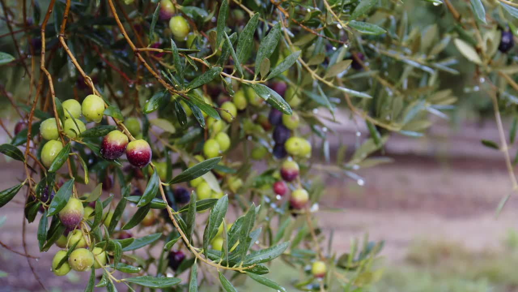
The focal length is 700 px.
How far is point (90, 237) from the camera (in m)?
0.518
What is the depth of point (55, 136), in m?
0.504
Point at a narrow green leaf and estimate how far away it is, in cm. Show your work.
Location: (215, 220)
Opposite edges: (203, 250), (226, 195)
Size in pixels = √((226 - 203)² + (250 - 195)²) = 60 px
Physical size ≈ 4.1 cm
Distance from the camera = focal length × physical size / size in pixels = 700 × 4.1 / 60 = 47.8 cm
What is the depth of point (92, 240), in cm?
51.8
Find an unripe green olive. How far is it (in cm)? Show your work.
Location: (72, 213)
Opposite edges: (68, 235), (77, 199)
Size in pixels = √((77 - 68)² + (235 - 199)²) = 37 px
Physical size ≈ 2.6 cm
Distance from the camera = focal length × physical size / size in pixels = 700 × 2.6 / 37 = 49.2 cm
